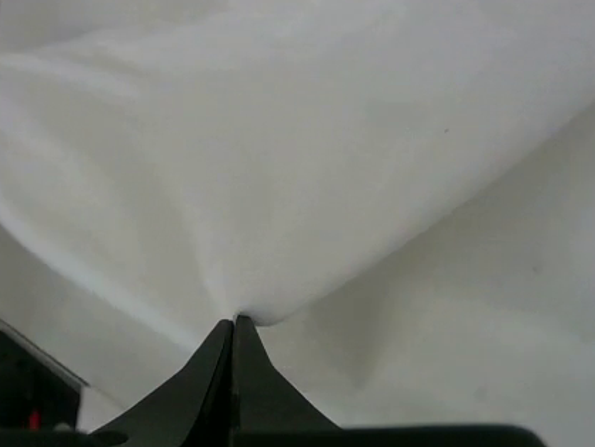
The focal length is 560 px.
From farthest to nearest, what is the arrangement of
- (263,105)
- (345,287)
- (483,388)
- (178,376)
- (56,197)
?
(263,105)
(345,287)
(56,197)
(483,388)
(178,376)

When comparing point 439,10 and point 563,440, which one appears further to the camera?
point 439,10

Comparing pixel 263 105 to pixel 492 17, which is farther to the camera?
pixel 263 105

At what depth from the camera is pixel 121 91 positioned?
329mm

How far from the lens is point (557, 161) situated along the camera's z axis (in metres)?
0.24

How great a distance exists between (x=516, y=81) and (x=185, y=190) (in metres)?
0.17

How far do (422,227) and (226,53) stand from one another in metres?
0.16

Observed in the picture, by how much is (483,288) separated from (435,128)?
79mm

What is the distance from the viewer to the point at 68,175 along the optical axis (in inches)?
11.10

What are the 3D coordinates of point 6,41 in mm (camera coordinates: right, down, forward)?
(-325, -203, 608)

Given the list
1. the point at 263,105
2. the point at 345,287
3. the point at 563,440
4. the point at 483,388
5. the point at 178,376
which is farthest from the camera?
the point at 263,105

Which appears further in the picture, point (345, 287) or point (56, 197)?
point (345, 287)

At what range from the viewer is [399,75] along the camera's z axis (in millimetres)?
290

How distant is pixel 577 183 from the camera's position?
0.782 ft

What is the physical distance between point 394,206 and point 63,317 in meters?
0.33

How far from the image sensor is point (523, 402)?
24.0 centimetres

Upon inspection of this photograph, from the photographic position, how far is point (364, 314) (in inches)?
11.49

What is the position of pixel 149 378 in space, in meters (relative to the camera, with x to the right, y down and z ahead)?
(-0.107, 0.112, 0.392)

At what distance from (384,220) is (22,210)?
0.18 metres

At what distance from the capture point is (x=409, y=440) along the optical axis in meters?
0.03

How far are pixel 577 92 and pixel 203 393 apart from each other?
21.6 cm

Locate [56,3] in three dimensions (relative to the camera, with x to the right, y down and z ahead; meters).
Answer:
(-0.236, -0.215, 0.540)

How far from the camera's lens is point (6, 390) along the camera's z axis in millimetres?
458
